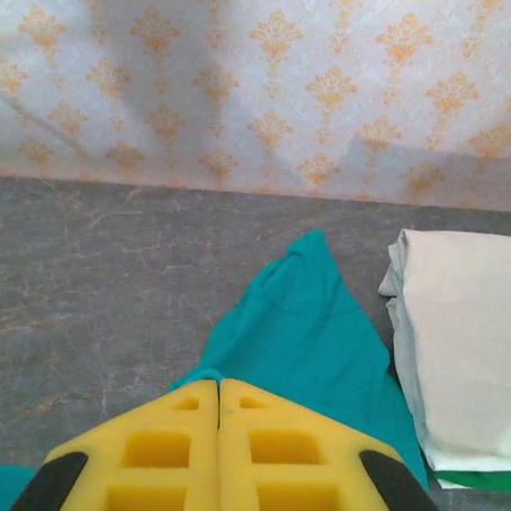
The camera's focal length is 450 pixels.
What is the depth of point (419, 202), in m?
0.644
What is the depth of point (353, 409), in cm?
42.4
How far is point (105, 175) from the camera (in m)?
0.684
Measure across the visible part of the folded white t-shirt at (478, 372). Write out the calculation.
True span: about 22.2 cm
Edge pixels: (478, 234), (478, 471)
Span in the image = 471 - 234 = 237 px
